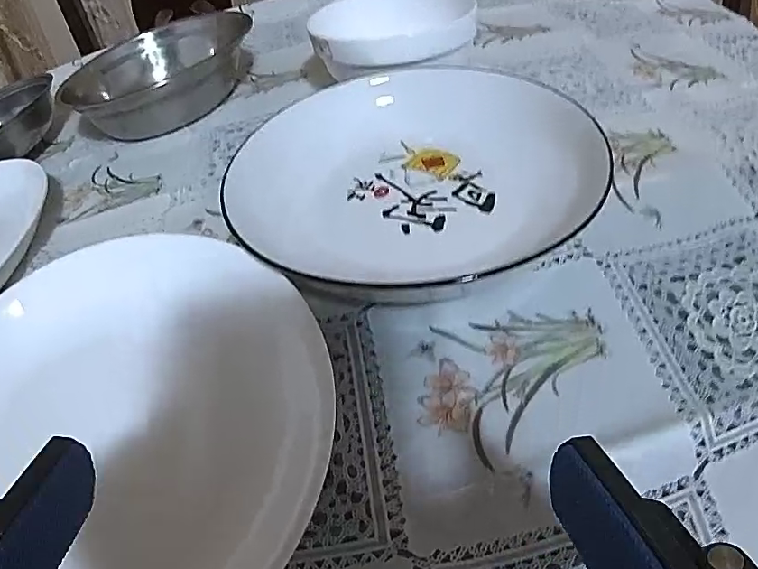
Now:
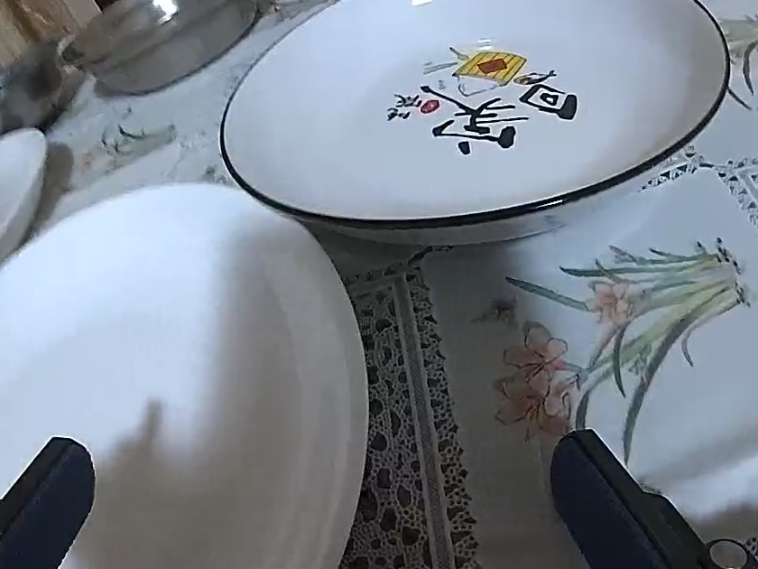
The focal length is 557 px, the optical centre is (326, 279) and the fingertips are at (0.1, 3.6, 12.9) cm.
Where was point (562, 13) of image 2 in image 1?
[494, 124]
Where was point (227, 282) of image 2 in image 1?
[223, 318]
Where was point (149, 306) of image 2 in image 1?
[150, 332]
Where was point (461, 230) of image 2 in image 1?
[399, 292]
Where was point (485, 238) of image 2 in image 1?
[415, 299]
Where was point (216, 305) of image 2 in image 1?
[210, 335]
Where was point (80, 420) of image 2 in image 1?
[80, 421]
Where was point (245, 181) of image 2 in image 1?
[243, 240]
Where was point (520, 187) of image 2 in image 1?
[445, 264]
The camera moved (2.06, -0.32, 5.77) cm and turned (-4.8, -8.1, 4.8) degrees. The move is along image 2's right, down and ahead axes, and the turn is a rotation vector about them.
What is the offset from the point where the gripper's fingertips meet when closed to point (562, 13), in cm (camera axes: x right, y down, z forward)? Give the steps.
In image 1: (494, 124)
Lens distortion: too large to triangulate
Depth ≈ 19.9 cm
Right of the camera ≈ 9.9 cm
Down from the camera ≈ -11.1 cm
From the fingertips = (right, down, depth) - fingertips = (9.9, -11.1, 19.9) - (0.1, 3.6, 12.9) = (9.8, -14.7, 7.0) cm
Would closing now pinch that exact spot? no
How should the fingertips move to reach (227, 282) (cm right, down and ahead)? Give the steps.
In image 1: (223, 318)
Lens distortion: small
Corrected for the turn = (223, 318) rotated by (4.8, 8.1, -4.8) degrees = (305, 276)
Disparity in x = 305 - 227 = 78 px
Pixels from centre = 305 - 326 = -21 px
Depth = (focal length × move right - pixels from centre × move ahead) / disparity = (557 × 2.06 - (-21) × 5.77) / 78 = (1147.42 - (-121.17)) / 78 = 1268.59 / 78 = 16.3 cm
Right of the camera = (x - centre x) × depth / focal length = (227 - 326) × 16.3 / 557 = -2.9 cm
Down from the camera = (y - centre y) × depth / focal length = (282 - 279) × 16.3 / 557 = 0.1 cm
From the fingertips = (right, down, depth) - fingertips = (-2.9, 0.1, 16.3) - (0.1, 3.6, 12.9) = (-3.0, -3.5, 3.4) cm
Would closing now pinch that exact spot? no
